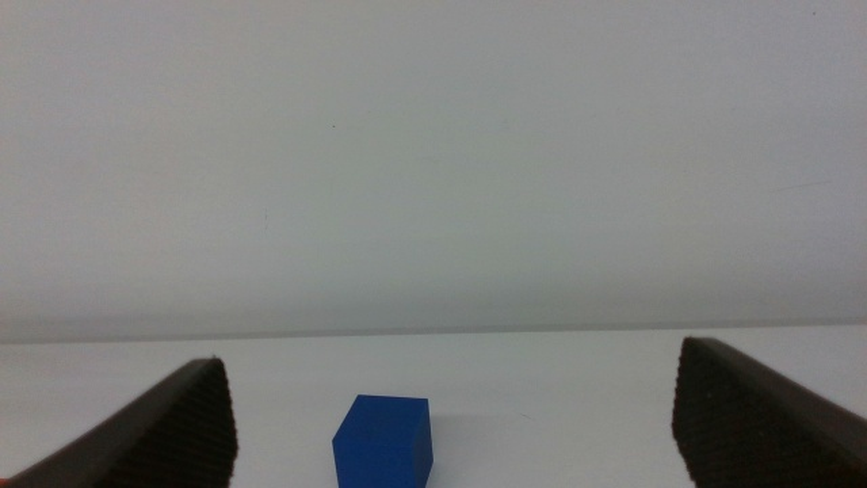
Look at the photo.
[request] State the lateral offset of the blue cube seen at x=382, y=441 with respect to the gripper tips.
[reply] left 0.037m
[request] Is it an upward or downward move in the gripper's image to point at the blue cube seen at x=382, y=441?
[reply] down
